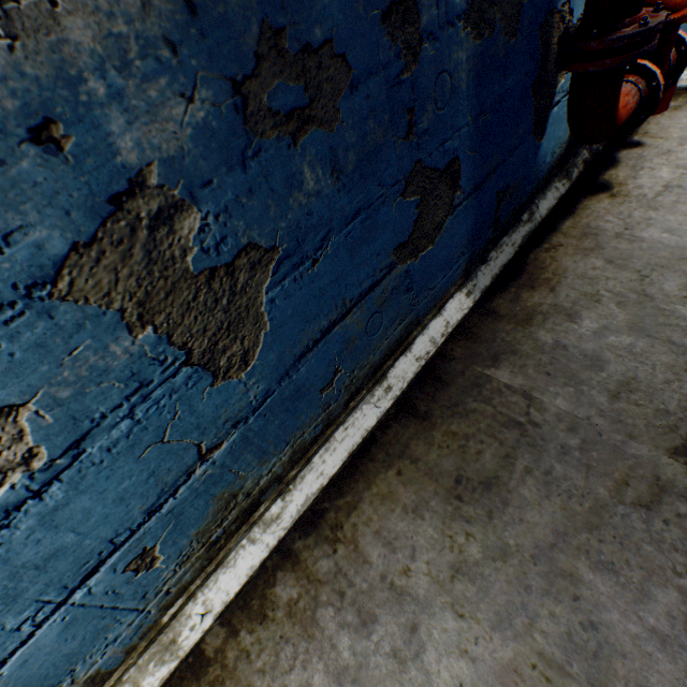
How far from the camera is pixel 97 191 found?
2.07ft

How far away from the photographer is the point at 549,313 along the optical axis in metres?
1.81

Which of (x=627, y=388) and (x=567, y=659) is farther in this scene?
(x=627, y=388)

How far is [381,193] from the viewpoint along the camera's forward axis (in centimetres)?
118

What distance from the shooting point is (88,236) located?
0.65 m

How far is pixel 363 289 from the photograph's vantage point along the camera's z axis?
1321mm

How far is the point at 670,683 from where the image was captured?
951 mm

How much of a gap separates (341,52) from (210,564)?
1715 mm

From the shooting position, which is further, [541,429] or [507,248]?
[507,248]

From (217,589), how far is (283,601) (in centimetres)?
26

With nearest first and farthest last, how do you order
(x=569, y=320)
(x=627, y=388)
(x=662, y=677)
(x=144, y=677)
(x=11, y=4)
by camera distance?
(x=11, y=4), (x=662, y=677), (x=144, y=677), (x=627, y=388), (x=569, y=320)

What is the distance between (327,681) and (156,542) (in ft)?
2.41

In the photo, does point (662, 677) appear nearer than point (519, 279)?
Yes

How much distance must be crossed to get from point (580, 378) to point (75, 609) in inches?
78.7

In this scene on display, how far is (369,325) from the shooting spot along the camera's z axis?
4.76 ft

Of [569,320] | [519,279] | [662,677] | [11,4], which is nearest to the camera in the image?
[11,4]

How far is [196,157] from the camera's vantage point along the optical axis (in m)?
0.73

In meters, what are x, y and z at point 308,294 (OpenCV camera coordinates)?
(-0.11, -0.16, 1.12)

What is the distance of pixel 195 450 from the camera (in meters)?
1.04

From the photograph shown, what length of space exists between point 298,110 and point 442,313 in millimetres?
1265

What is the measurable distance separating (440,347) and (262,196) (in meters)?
1.29

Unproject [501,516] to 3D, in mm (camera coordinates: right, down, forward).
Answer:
(600, 656, 1301)

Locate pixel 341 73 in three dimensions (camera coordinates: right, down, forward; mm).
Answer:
(-4, -703, 895)
